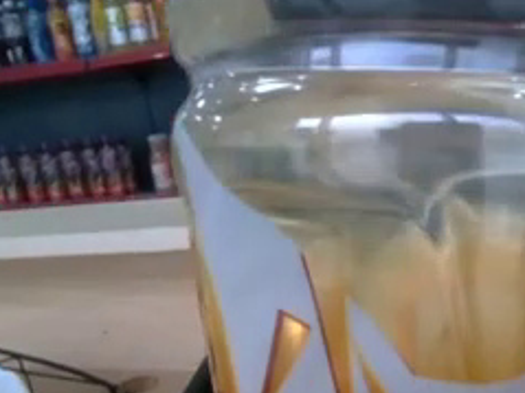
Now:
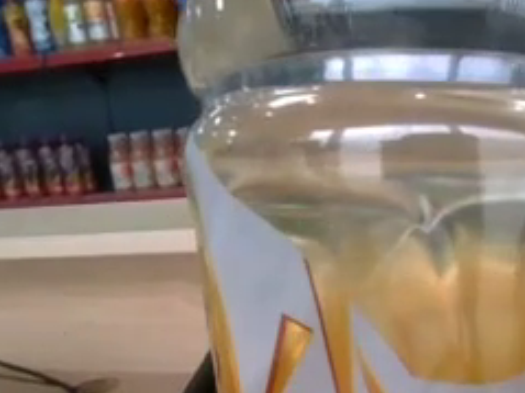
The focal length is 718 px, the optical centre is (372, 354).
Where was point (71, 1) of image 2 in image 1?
[112, 3]
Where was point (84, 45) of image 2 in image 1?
[125, 46]
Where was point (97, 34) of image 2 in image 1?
[137, 35]
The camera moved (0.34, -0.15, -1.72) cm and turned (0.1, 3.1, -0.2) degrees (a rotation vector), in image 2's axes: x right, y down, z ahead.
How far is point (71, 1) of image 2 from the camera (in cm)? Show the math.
Match in image 1: (112, 3)
Lens distortion: small
With the camera's turn undone = (112, 3) rotated by (-0.1, -3.1, 0.2) degrees = (69, -4)
Shift in y = -4 - 1 = -5 px, too small to triangulate
Estimated depth: about 195.4 cm
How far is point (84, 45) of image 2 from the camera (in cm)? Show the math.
Match in image 1: (125, 46)
Lens distortion: small
With the camera's turn undone = (125, 46) rotated by (-0.1, -3.1, 0.2) degrees = (82, 40)
Shift in y = 40 - 45 = -5 px, too small to triangulate
Estimated depth: about 200.0 cm
